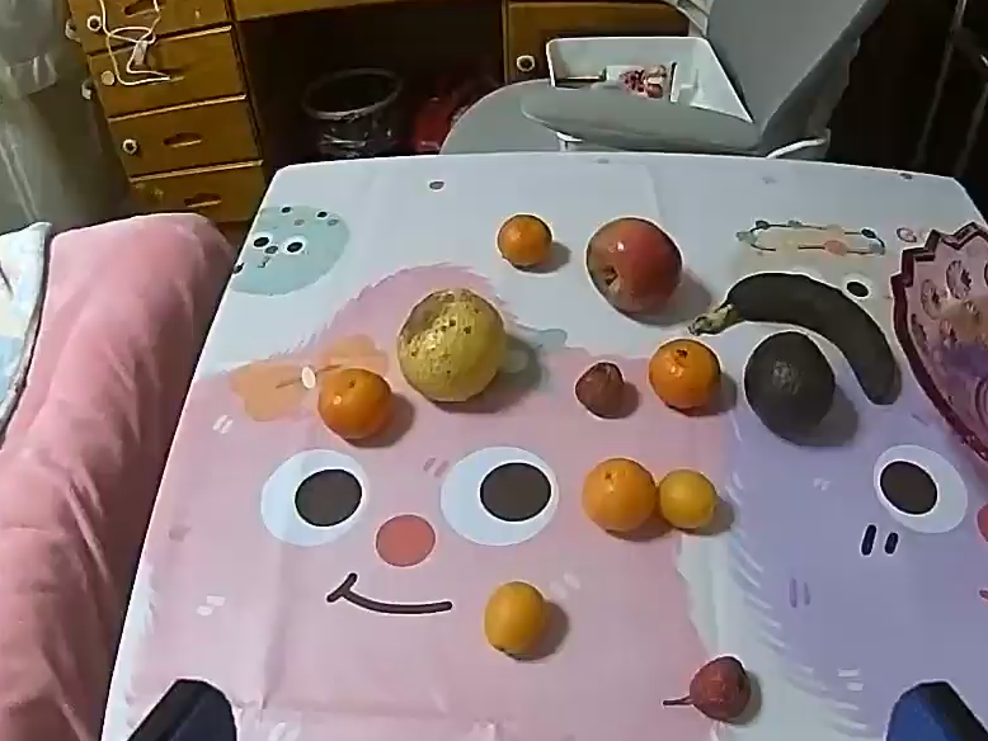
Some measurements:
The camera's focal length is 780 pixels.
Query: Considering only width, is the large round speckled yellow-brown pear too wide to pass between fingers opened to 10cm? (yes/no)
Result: No
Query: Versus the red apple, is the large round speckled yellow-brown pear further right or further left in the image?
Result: Left
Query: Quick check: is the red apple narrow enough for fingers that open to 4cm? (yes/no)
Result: No
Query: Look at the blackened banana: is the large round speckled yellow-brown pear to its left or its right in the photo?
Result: Left
